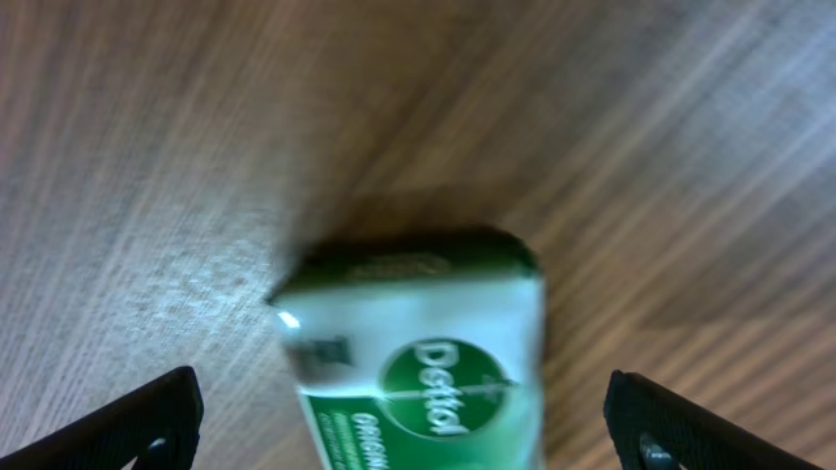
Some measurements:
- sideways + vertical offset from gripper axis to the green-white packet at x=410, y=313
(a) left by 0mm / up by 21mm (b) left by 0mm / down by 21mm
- (a) left by 0mm / up by 21mm
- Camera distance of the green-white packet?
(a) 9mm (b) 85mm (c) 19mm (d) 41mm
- (b) 85mm
